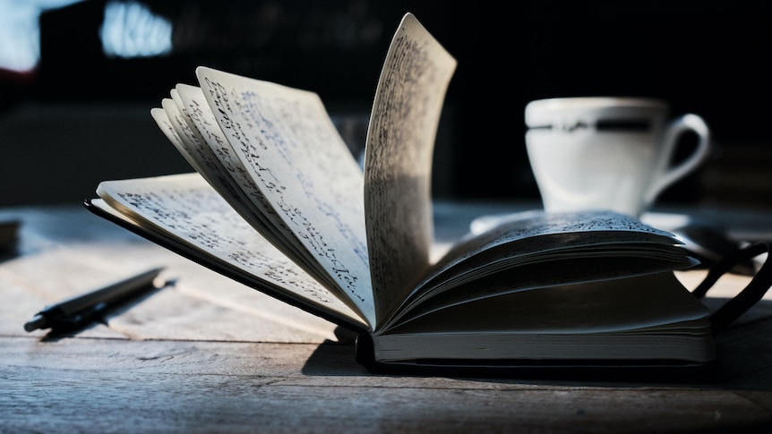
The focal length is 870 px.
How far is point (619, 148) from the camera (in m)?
0.570
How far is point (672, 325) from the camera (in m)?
0.290
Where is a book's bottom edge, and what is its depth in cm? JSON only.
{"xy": [541, 369], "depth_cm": 29.2}
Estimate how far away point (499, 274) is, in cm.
30.8
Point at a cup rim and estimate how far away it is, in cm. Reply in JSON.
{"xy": [596, 102], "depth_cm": 56.8}
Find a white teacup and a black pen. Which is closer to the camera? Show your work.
White teacup: pixel (607, 152), depth ≈ 57.2 cm
Black pen: pixel (90, 304), depth ≈ 38.3 cm
Compare the depths: 38.3 < 57.2
Closer: black pen
